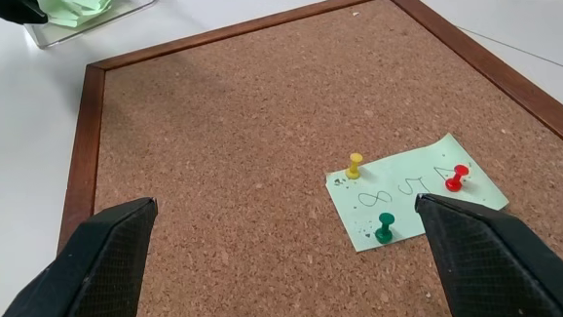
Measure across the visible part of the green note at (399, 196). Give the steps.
Actual size ≈ 7.7 cm
Edge pixels: (340, 216), (481, 169)
Size in the image = √((481 - 340)² + (216 - 169)²) = 149 px
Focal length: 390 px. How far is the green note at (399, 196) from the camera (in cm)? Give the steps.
Depth = focal length · actual size / size in the image = 390 · 7.7 / 149 = 20.2 cm
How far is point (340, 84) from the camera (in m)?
0.261
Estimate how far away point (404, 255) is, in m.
0.171
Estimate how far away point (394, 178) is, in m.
0.200
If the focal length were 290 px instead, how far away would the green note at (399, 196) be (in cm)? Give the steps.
Depth = focal length · actual size / size in the image = 290 · 7.7 / 149 = 15.0 cm
